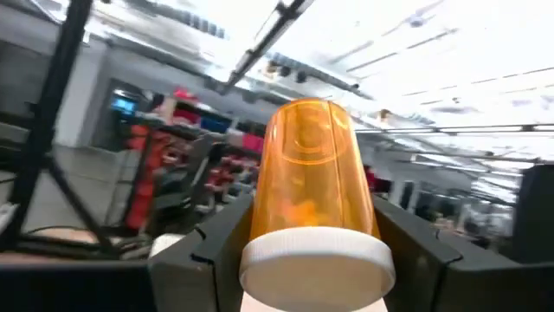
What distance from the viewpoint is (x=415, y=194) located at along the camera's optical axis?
4589 millimetres

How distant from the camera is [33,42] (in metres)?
3.849

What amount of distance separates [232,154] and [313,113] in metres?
2.324

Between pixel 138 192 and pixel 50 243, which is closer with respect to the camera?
pixel 50 243

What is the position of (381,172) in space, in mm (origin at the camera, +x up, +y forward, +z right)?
(-263, 4666, 1719)

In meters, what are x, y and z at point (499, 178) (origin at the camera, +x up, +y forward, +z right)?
(-0.360, 4.577, 3.643)

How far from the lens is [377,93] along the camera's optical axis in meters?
4.336

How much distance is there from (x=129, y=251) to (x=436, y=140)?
513.3 cm

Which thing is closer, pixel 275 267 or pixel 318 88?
pixel 275 267

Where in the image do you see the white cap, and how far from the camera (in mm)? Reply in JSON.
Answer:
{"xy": [316, 259], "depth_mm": 68}

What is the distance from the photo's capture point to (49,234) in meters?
0.708

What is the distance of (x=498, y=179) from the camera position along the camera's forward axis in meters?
4.580

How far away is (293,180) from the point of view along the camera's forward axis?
86 millimetres

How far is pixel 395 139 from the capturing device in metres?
4.729

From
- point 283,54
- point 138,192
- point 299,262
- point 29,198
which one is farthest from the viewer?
point 283,54

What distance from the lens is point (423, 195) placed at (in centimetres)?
458.3

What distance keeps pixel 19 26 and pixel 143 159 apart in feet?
10.815
